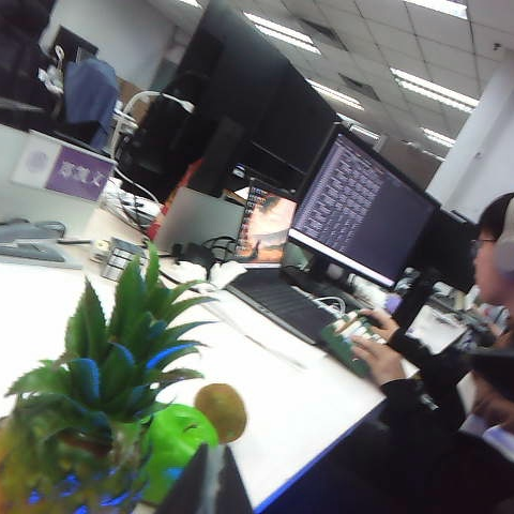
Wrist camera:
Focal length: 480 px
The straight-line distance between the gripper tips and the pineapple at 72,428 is 20 cm.
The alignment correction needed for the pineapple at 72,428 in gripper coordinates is 9 cm to the left and 13 cm down.
